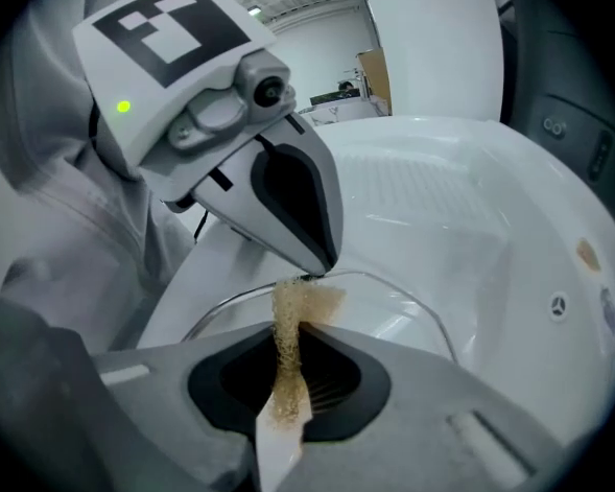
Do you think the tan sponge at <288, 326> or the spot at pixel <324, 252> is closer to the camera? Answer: The nearer one is the tan sponge at <288, 326>.
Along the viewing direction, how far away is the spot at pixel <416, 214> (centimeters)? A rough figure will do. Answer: Looks like 16 centimeters.
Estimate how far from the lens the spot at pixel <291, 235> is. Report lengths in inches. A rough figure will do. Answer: 4 inches or so.
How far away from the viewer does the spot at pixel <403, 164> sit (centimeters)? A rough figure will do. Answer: It's about 22 centimeters away.
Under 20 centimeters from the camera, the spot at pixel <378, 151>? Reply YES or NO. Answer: NO
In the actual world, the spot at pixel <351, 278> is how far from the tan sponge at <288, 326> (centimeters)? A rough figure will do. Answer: About 13 centimeters apart.
